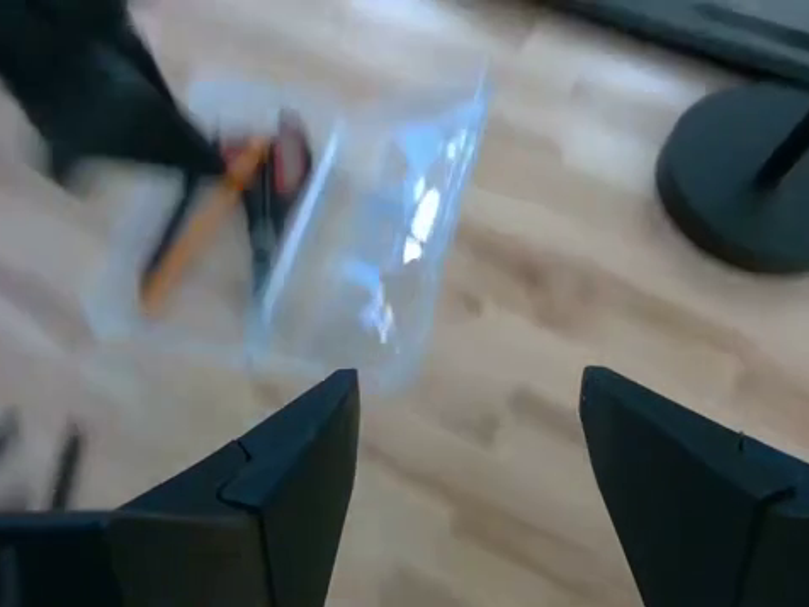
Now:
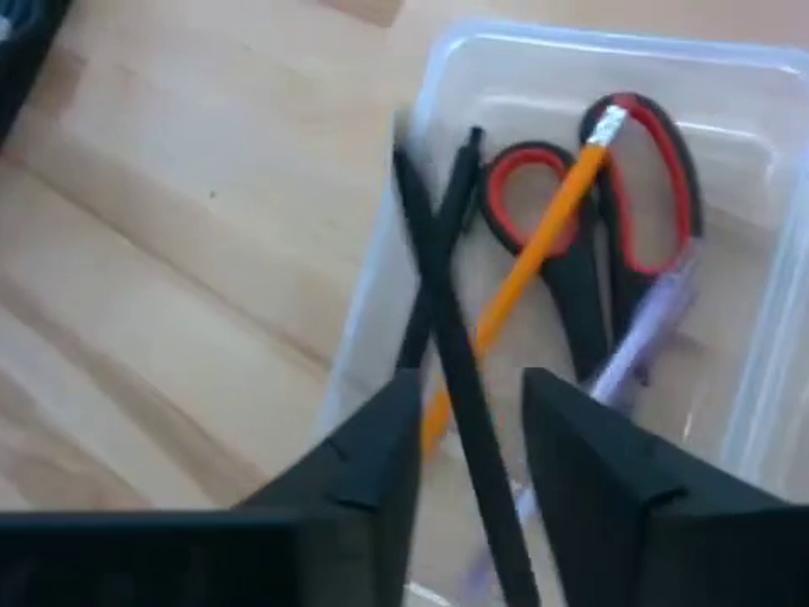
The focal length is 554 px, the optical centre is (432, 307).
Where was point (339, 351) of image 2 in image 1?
[130, 234]
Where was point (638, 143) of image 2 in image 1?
[296, 143]
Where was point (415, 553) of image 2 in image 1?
[161, 331]
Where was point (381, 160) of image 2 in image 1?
hidden
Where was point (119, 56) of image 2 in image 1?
hidden
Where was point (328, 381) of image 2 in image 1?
[121, 249]
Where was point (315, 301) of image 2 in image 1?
[119, 210]
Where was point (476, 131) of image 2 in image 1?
[220, 131]
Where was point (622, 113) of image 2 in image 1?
[287, 127]
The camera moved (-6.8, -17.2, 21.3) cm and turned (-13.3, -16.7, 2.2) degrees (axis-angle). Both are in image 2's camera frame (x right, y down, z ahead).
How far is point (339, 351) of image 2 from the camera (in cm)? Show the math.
Same point in image 1: (130, 234)
Lens distortion: small
Corrected for the turn = (130, 234) rotated by (13.3, 16.7, -2.2) degrees = (301, 120)
Parallax in y = 120 - 351 = -231 px
Pixels from centre = 120 - 307 = -187 px
Depth = (focal length * move down - pixels from centre * move ahead) / parallax = (554 * (-17.2) - (-187) * 21.3) / (-231) = (-9528.8 - (-3983.1)) / (-231) = -5545.7 / (-231) = 24.0 cm
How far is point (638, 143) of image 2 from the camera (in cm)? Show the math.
Same point in image 1: (296, 143)
Lens distortion: small
Corrected for the turn = (296, 143) rotated by (13.3, 16.7, -2.2) degrees = (446, 0)
Parallax in x = 446 - 638 = -192 px
Pixels from centre = 446 - 432 = 14 px
Depth = (focal length * move right - pixels from centre * move ahead) / parallax = (554 * (-6.8) - 14 * 21.3) / (-192) = (-3767.2 - 298.2) / (-192) = -4065.4 / (-192) = 21.2 cm
